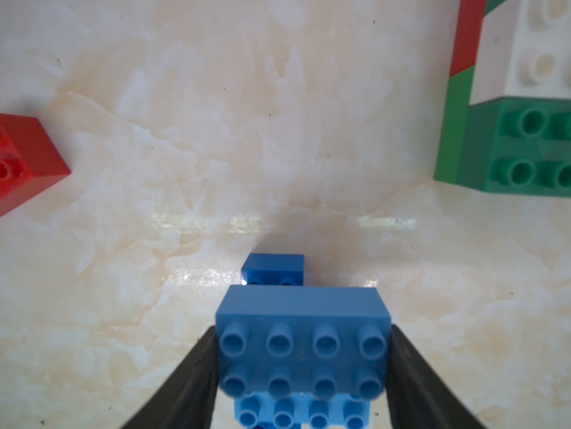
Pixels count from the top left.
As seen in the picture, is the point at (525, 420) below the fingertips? Yes
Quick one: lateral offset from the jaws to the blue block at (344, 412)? 1.6cm right
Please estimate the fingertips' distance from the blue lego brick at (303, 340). About 1.6cm
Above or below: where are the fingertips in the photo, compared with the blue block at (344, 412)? Above
